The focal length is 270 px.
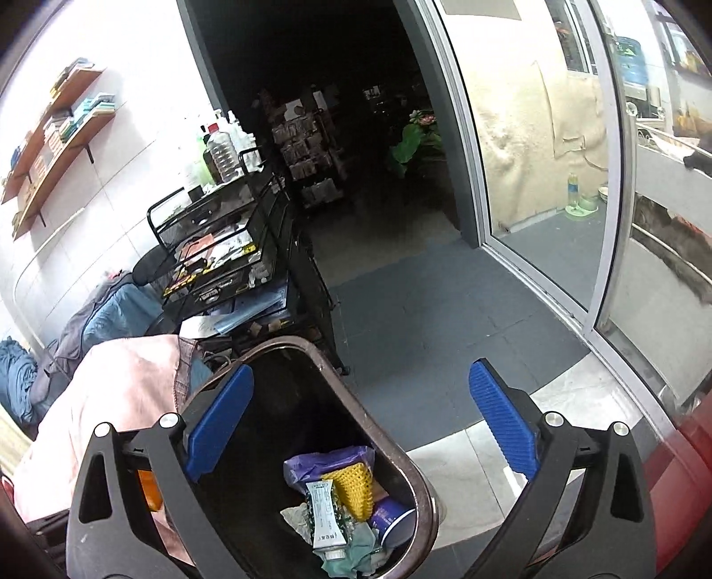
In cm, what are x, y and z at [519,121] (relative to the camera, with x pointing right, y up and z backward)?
(83.6, 87.7, -106.5)

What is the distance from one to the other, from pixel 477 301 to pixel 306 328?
0.748 m

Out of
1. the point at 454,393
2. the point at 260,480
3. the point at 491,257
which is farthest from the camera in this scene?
the point at 491,257

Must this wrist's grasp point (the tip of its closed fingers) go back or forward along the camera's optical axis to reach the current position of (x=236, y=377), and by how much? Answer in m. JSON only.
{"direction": "back", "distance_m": 0.033}

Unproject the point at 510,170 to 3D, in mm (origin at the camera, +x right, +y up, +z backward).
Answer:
(787, 619, -1198)

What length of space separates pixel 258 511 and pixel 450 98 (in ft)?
4.901

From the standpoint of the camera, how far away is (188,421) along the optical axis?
69mm

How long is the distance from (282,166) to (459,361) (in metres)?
2.792

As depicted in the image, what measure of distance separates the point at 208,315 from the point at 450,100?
1320 millimetres

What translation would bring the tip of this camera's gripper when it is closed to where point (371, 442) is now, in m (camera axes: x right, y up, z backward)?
(0.008, -0.088, -0.068)

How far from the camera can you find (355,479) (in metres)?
0.331

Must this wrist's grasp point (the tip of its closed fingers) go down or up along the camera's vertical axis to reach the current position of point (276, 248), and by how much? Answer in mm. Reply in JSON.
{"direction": "up", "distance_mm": 143}

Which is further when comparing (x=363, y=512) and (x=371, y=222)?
(x=371, y=222)

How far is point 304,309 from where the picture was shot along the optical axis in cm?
81.0

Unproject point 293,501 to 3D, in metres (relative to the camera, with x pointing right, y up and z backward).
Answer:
(-0.120, -0.375, -0.363)

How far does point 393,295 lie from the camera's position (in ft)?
4.528

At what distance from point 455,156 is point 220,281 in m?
1.202

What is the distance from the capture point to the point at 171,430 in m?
0.060

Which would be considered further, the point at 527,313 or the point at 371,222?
the point at 371,222

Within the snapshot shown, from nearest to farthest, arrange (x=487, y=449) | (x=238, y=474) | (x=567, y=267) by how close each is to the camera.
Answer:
(x=238, y=474) < (x=487, y=449) < (x=567, y=267)

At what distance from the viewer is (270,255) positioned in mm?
645

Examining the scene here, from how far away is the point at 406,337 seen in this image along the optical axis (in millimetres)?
1123

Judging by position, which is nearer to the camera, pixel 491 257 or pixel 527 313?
pixel 527 313

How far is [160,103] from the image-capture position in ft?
2.456

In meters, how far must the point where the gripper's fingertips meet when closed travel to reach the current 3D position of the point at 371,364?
0.968

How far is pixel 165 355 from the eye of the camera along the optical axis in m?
0.375

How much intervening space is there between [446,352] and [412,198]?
1.789 metres
